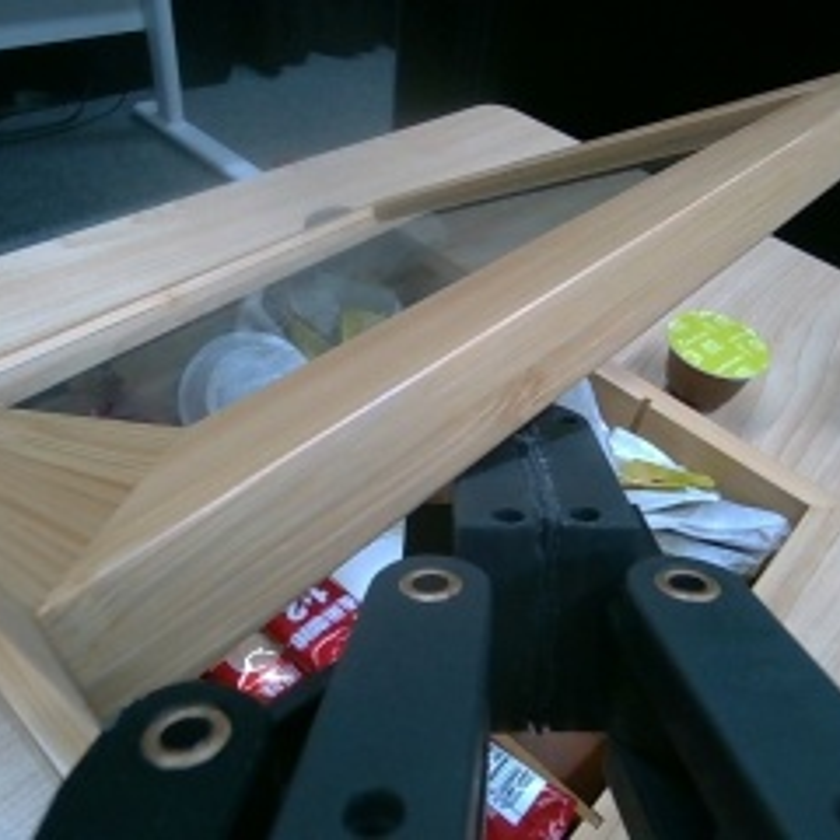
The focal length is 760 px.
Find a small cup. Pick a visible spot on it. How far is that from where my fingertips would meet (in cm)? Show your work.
Where the fingertips would meet: pixel (502, 471), depth ~ 11.4 cm
Small cup: pixel (719, 348), depth ~ 38.4 cm
Ahead = object depth - fingertip depth = 38.4 - 11.4 = 27.0 cm
Right of the fingertips ~ 13.3 cm
Down from the fingertips ~ -4.4 cm
Straight-line distance = sqrt(ahead**2 + right**2 + down**2) = sqrt(27.0**2 + 13.3**2 + (-4.4)**2) = 30.4 cm
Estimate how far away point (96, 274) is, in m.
0.421
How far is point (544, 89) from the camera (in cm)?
119.5
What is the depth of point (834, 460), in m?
0.390
